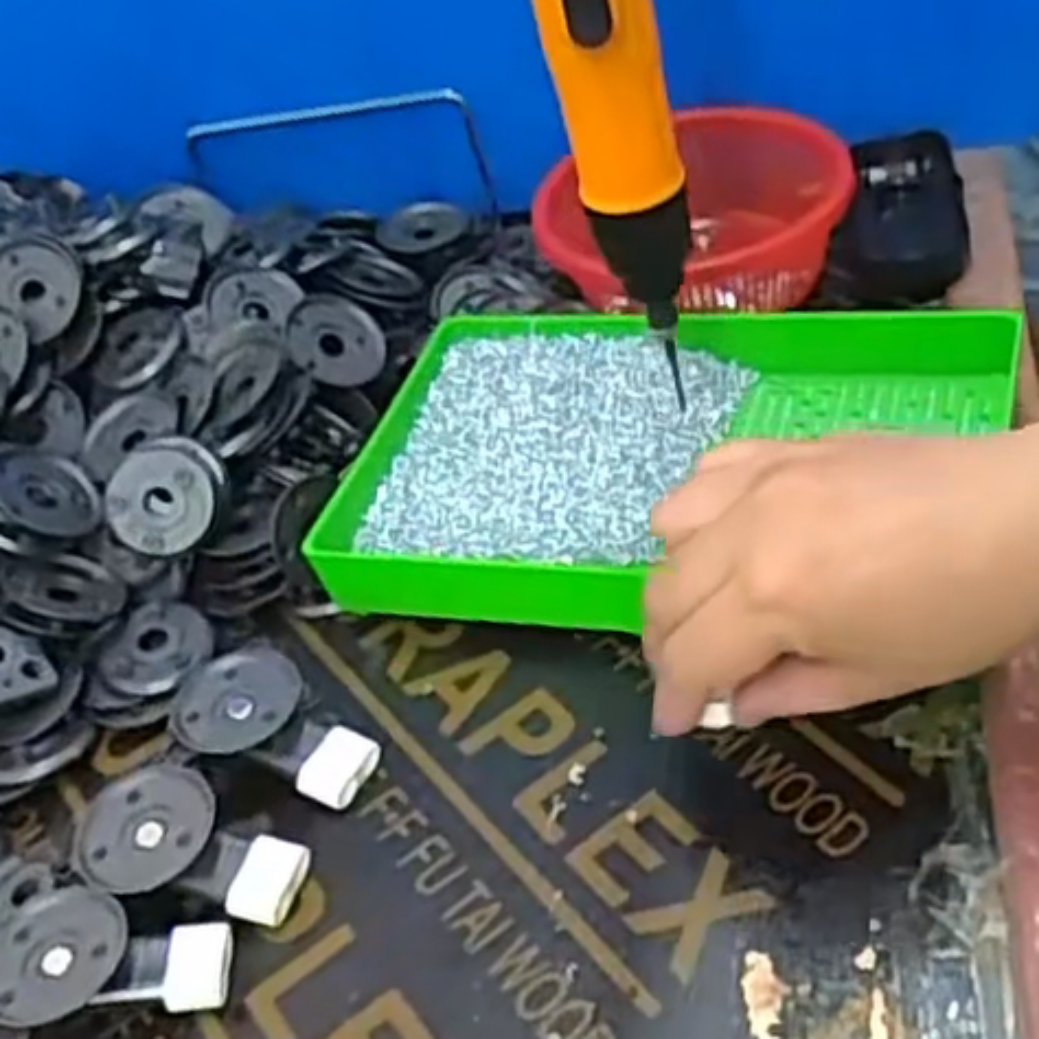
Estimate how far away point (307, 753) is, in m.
0.45
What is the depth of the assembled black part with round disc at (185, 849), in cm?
43.1
